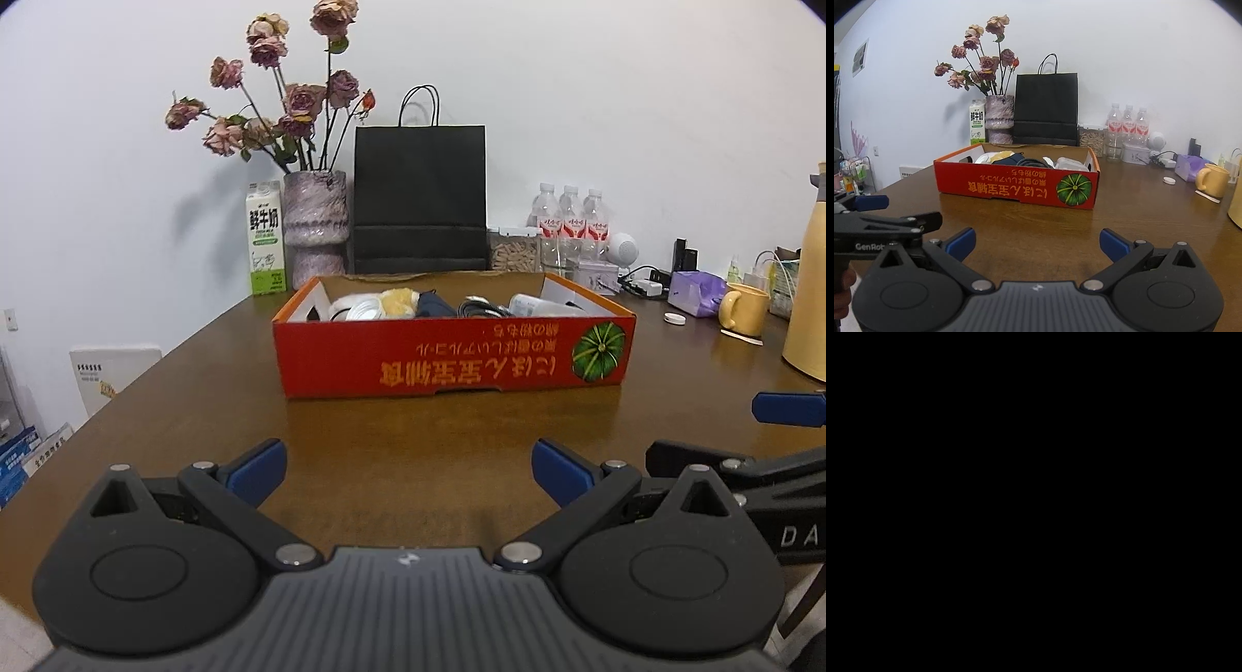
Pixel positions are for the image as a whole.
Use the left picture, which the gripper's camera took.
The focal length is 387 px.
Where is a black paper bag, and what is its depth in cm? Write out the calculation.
Location: (419, 199)
Opposite edges: (352, 200), (485, 197)
Size in pixels = √((485 − 352)² + (200 − 197)²) = 133 px
Actual size ≈ 25.2 cm
Depth = focal length × actual size ÷ size in pixels = 387 × 25.2 ÷ 133 = 73.3 cm
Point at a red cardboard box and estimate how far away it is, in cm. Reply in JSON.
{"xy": [454, 357], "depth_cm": 31.8}
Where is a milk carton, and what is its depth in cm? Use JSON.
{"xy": [267, 238], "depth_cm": 72.6}
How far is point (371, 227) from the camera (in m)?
0.714
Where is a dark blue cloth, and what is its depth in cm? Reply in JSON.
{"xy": [437, 306], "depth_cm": 39.5}
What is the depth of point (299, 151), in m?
0.643
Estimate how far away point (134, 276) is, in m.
0.835
